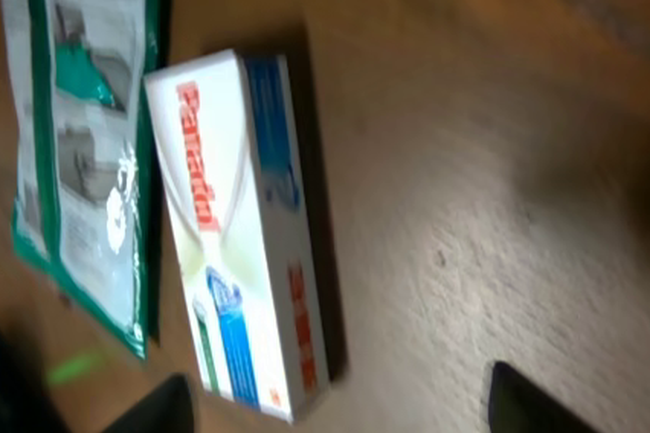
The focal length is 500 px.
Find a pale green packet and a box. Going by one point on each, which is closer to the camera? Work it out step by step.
Pale green packet: at (81, 2), depth ≈ 19.8 cm
Box: at (220, 95), depth ≈ 15.0 cm
Comparison: 15.0 < 19.8
Closer to the camera: box
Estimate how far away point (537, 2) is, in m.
0.113
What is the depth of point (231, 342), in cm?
17.5
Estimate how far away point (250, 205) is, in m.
0.154
